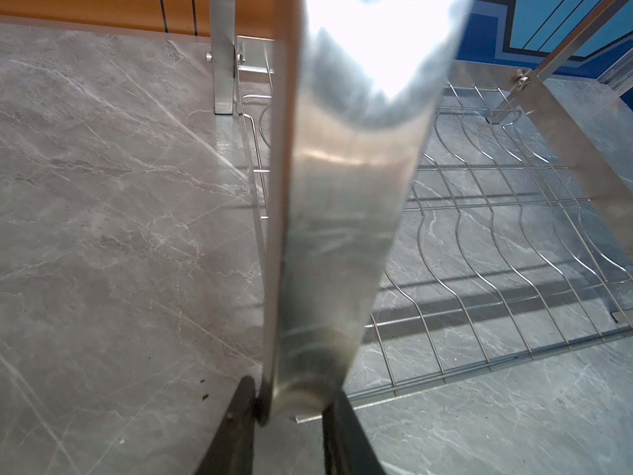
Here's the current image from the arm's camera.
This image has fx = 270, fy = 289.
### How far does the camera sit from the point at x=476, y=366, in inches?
Its depth is about 9.6 in.

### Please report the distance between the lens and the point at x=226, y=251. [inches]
8.8 in.

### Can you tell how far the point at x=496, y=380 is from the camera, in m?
The camera is 0.243 m from the point at x=496, y=380.

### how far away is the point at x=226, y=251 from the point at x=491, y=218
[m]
The distance is about 0.290 m.

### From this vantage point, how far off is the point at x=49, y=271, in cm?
I'd estimate 17.9 cm.

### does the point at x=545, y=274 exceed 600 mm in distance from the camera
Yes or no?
No

